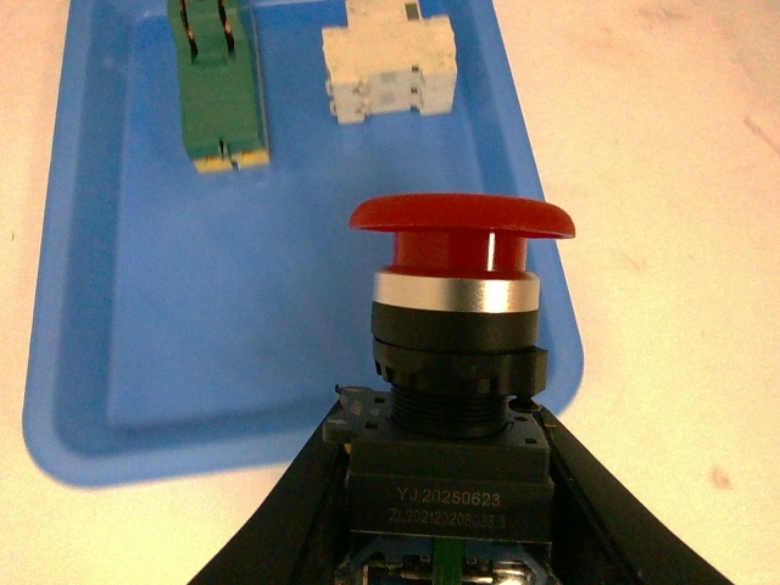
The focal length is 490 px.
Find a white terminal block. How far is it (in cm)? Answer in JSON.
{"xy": [391, 61], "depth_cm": 27.4}
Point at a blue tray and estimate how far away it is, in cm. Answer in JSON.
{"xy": [204, 301], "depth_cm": 26.7}
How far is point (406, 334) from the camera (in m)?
0.077
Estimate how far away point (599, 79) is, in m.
0.318
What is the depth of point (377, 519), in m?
0.072
